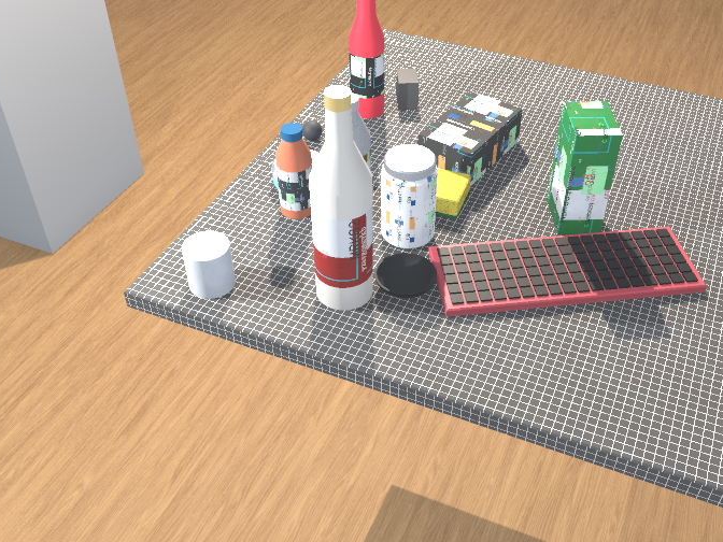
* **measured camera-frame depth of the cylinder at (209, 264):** 106.6 cm
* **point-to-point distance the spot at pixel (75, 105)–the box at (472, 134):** 158.3 cm
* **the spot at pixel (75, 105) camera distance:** 247.0 cm
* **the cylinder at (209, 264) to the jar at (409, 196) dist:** 27.7 cm
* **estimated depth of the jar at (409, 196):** 110.8 cm
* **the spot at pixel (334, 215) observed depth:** 98.3 cm
